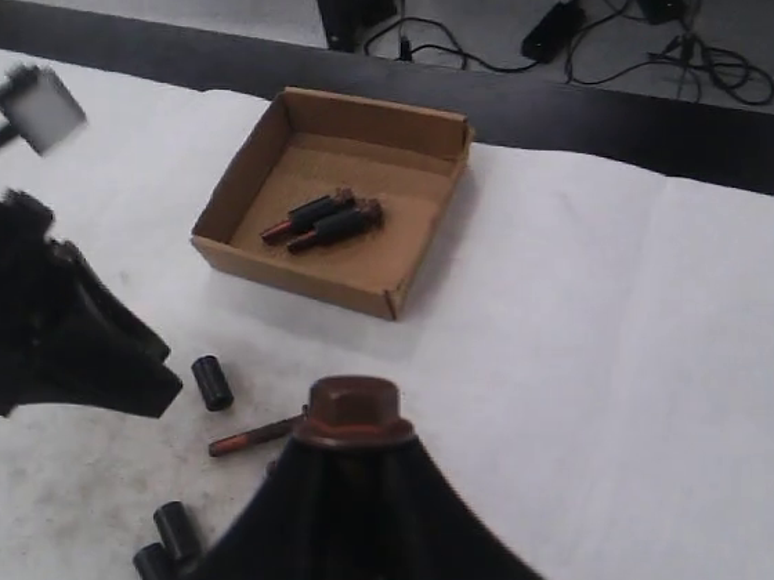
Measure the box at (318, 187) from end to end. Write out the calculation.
True size ≈ 16.3 cm
Edge pixels: (231, 162), (440, 222)
Size in pixels = √((440 - 231)² + (222 - 162)²) = 217 px
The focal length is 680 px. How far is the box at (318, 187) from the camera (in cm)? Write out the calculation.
Depth = focal length × true size / size in pixels = 680 × 16.3 / 217 = 51.1 cm
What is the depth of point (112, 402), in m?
0.31
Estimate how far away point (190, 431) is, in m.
0.44
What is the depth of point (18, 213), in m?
0.29
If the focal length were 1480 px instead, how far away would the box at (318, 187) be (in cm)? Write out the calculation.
Depth = focal length × true size / size in pixels = 1480 × 16.3 / 217 = 111.2 cm
